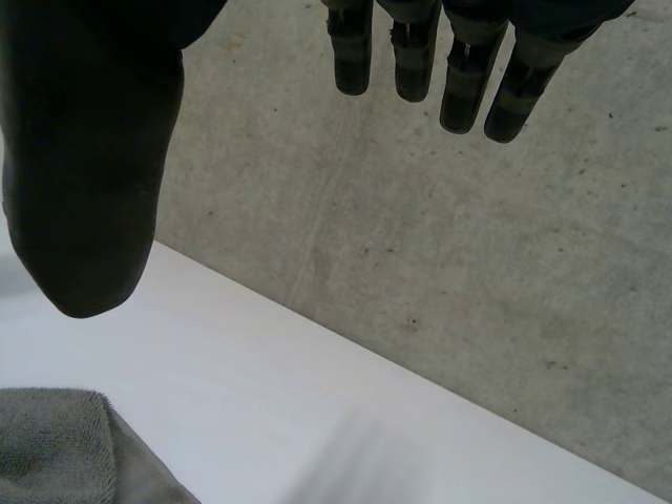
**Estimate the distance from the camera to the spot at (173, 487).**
32.2 cm

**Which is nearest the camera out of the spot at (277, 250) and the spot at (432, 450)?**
The spot at (432, 450)

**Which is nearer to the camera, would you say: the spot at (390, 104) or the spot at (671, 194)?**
The spot at (671, 194)

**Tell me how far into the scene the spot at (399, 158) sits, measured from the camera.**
64.1 cm

